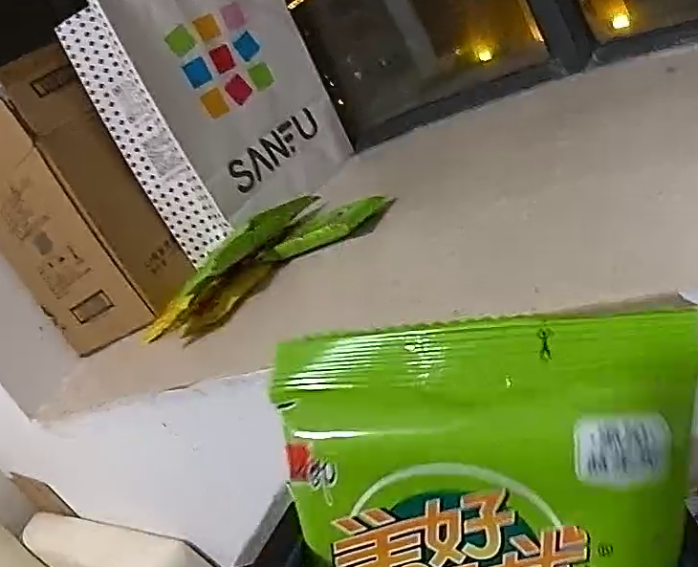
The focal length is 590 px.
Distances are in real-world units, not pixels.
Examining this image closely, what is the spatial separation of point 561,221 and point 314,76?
0.595 metres

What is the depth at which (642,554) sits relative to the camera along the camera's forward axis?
0.249ft

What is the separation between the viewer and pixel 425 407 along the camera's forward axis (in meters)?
0.085

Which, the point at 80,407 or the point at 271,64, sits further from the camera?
the point at 271,64

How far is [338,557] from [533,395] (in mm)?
43

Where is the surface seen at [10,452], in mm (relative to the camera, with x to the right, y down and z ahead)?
(-662, 284, 953)

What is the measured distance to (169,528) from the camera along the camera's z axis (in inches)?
29.16

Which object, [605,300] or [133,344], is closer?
[605,300]

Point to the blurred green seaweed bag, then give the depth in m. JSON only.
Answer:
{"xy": [491, 522], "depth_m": 0.081}

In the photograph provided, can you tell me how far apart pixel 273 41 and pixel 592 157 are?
542mm

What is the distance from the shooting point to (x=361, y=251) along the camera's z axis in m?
0.502

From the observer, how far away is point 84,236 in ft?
2.194

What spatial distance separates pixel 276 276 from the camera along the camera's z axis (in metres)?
0.574

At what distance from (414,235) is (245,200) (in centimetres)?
32.2

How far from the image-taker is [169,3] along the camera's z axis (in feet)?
2.177

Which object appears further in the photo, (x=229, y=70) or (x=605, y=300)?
(x=229, y=70)

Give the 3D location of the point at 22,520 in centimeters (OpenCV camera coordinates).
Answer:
(-79.1, 50.0, 113.8)

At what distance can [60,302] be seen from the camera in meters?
0.766
